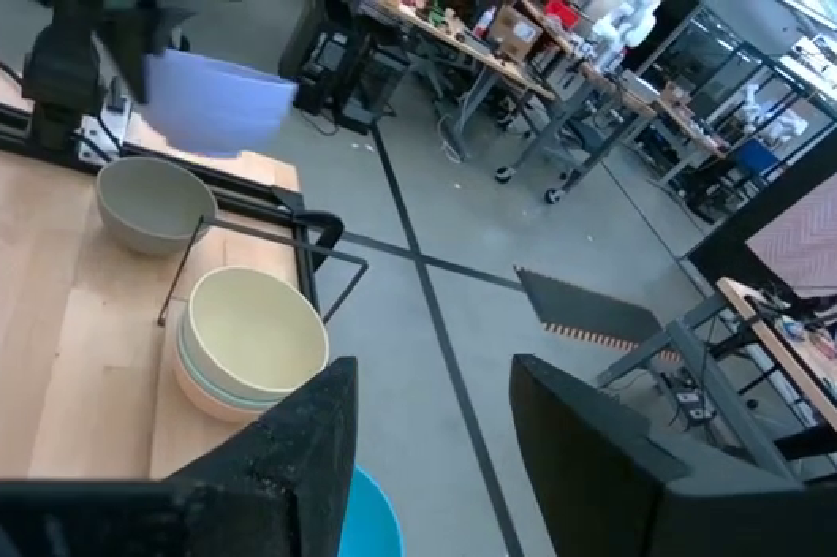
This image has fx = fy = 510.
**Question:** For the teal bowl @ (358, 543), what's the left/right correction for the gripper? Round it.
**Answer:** left 3 cm

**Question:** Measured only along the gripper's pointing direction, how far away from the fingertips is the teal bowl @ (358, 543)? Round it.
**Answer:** 24 cm

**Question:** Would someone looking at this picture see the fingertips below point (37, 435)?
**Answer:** no

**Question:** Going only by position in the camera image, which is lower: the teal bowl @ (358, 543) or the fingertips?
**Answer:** the teal bowl @ (358, 543)

